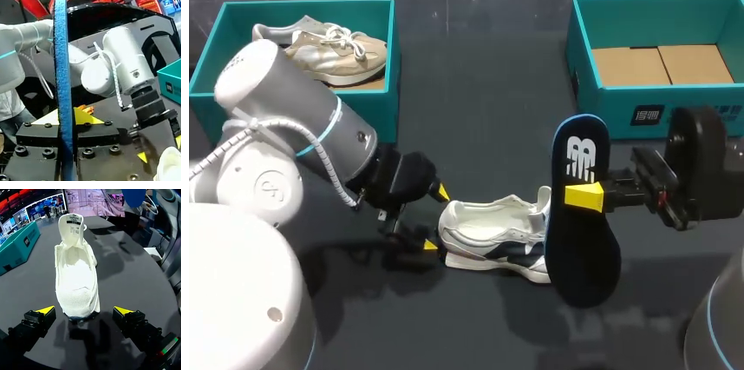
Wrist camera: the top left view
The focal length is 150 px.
Q: Which is nearer in depth, the spot at pixel (142, 41) or the spot at pixel (86, 66)?
A: spot at pixel (86, 66)
Q: Which is nearest the camera out of the spot at pixel (116, 52) and the spot at pixel (143, 144)?
A: spot at pixel (116, 52)
Q: Is the spot at pixel (136, 59) at less than 90 cm from the camera? True or false?
A: True.
Q: So how far away from us is the spot at pixel (11, 78) in this picture? (in cm) Digits only.
A: 34.5
